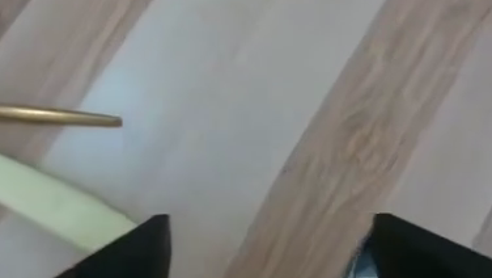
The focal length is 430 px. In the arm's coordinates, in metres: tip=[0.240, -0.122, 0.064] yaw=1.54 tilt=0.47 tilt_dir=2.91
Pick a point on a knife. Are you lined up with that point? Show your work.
Knife: pixel (63, 209)
Spot straight below the gripper: (242, 223)
Offset right in the image ~ -0.073 m
Offset up in the image ~ 0.006 m
Image right, in the arm's axes = (cos(yaw), sin(yaw)) = (cos(1.54), sin(1.54)) = (0.031, 1.000)
Image up, in the arm's axes = (-sin(yaw), cos(yaw)) = (-1.000, 0.031)
Move = offset right * image right + offset up * image up = -0.073 * (0.031, 1.000) + 0.006 * (-1.000, 0.031) = (-0.008, -0.073) m
Target = tip + move = (0.240, -0.122) + (-0.008, -0.073) = (0.232, -0.195) m
Distance to move = sqrt((-0.008)**2 + (-0.073)**2) = 0.073 m
Lined up (within 0.02 m)? 0.073 >= 0.02, so no
